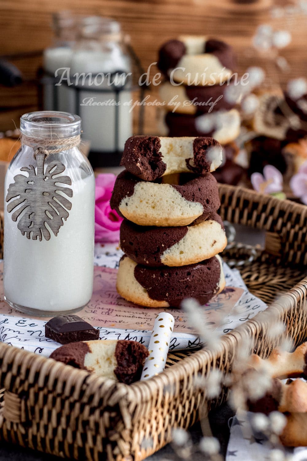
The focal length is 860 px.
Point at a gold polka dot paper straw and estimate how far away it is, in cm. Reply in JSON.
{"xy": [158, 345], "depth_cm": 54.4}
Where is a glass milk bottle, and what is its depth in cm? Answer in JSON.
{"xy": [48, 217], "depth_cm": 56.8}
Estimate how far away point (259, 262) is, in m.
0.74
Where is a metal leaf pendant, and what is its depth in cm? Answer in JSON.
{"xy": [40, 199], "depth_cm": 56.7}
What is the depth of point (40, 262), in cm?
57.7
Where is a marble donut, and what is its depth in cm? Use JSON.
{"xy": [165, 199], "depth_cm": 57.4}
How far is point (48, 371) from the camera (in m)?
0.48
